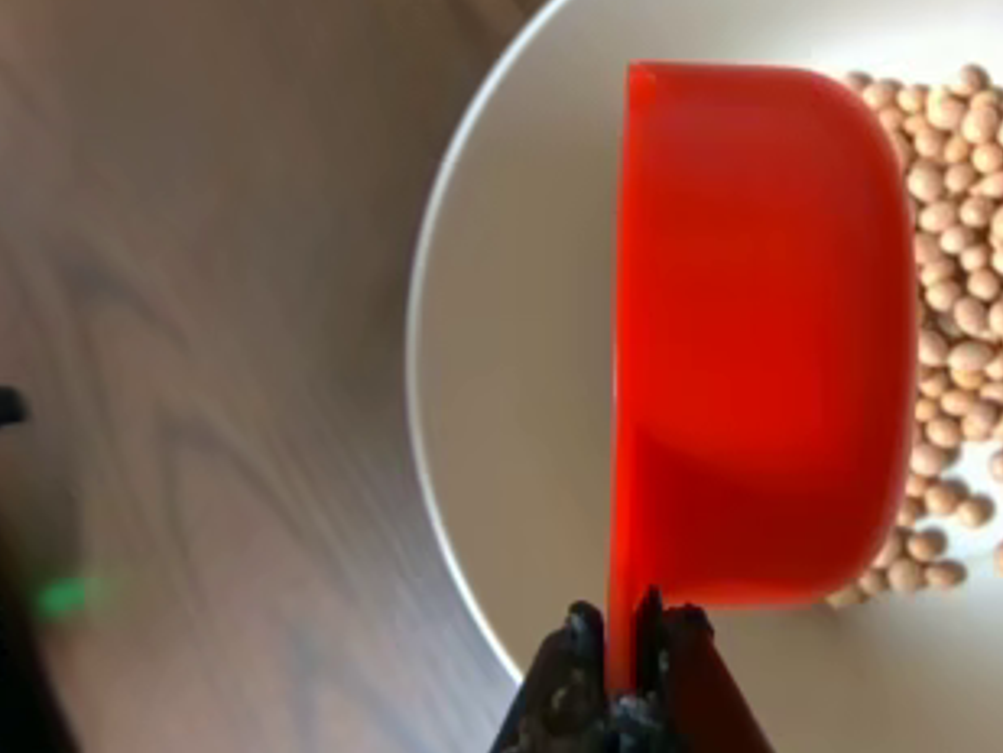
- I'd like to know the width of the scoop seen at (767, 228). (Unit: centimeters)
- Best guess: 2.9 cm.
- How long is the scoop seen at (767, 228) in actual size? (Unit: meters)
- That's around 0.054 m.
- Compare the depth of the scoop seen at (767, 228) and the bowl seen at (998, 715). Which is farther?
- That would be the bowl.
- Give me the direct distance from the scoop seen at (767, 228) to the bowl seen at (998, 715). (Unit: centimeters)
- I'd say 13.7 cm.
